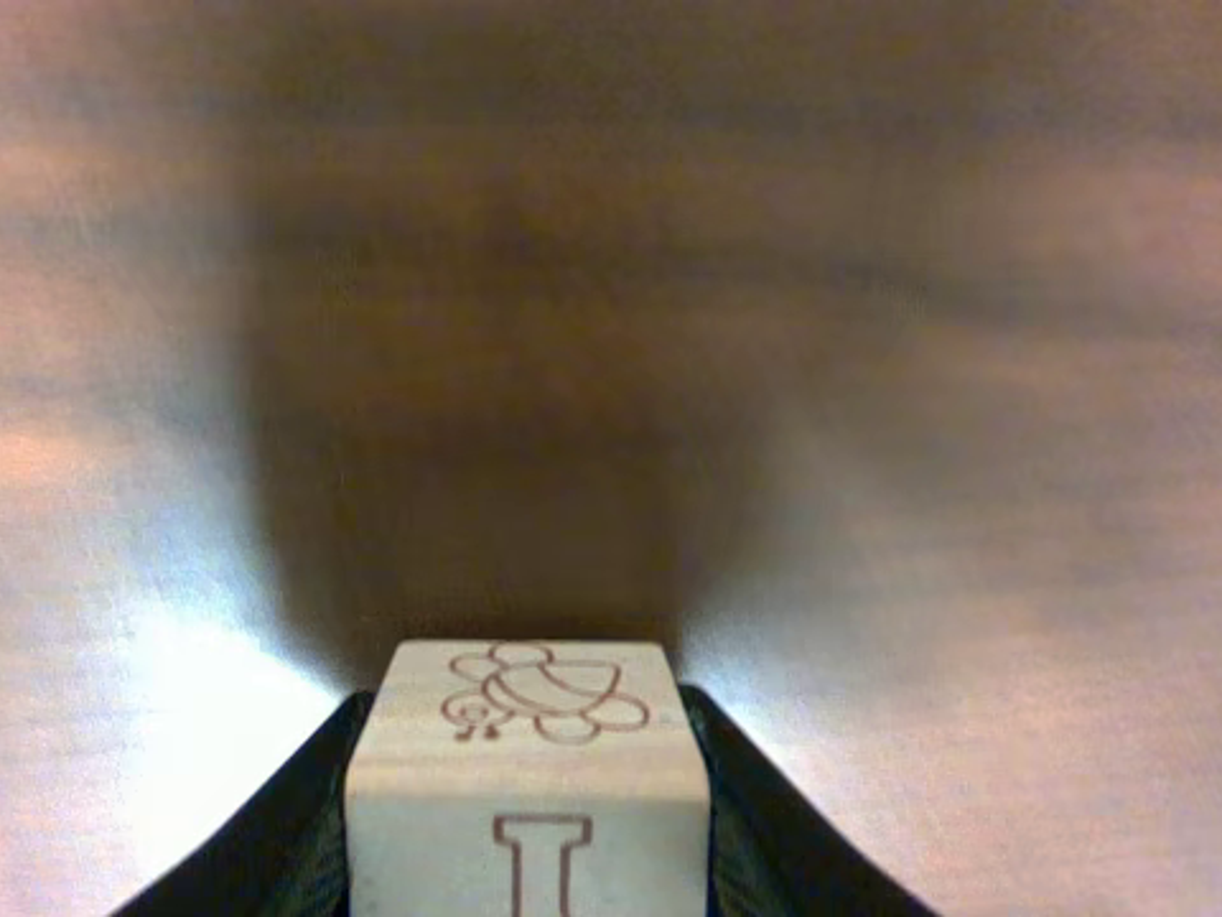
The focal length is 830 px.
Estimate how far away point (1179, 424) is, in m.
0.091
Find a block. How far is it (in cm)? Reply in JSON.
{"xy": [528, 798], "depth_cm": 7.2}
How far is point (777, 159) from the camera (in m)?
0.083
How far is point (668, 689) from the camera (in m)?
0.088
